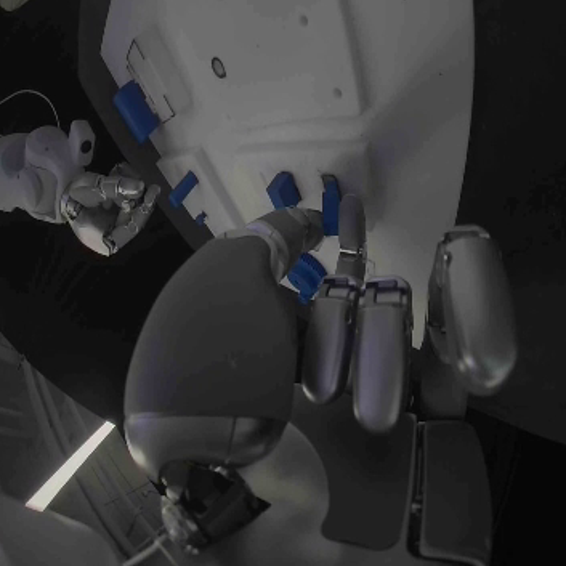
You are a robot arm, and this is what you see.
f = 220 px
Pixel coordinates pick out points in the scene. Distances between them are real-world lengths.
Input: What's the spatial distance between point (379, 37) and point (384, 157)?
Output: The Euclidean distance from point (379, 37) to point (384, 157) measures 5.3 cm.
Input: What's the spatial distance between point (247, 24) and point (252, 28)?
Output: The Euclidean distance from point (247, 24) to point (252, 28) measures 0.3 cm.
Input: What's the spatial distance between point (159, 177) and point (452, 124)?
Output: The Euclidean distance from point (159, 177) to point (452, 124) measures 49.2 cm.
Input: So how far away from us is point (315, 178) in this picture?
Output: From the lens, point (315, 178) is about 13.7 cm away.
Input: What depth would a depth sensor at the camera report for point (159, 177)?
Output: In camera coordinates, point (159, 177) has a depth of 40.0 cm.
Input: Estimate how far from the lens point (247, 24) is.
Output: Point (247, 24) sits 7.9 cm from the camera.
